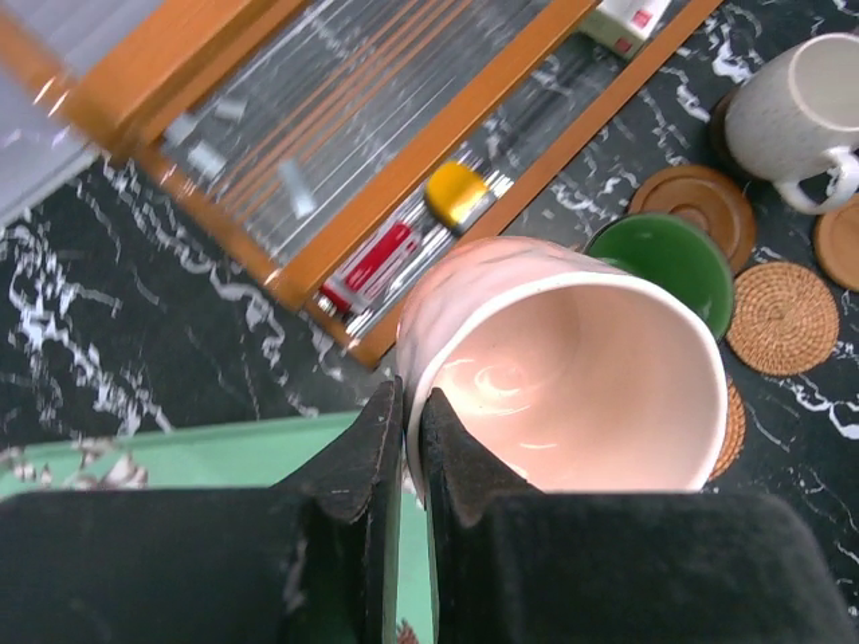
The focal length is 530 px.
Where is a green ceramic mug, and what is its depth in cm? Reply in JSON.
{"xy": [661, 248], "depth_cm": 36.5}
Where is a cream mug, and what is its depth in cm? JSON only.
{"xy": [792, 121], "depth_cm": 37.5}
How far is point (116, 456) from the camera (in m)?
0.42
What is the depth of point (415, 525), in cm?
42.0
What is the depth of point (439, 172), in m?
0.43
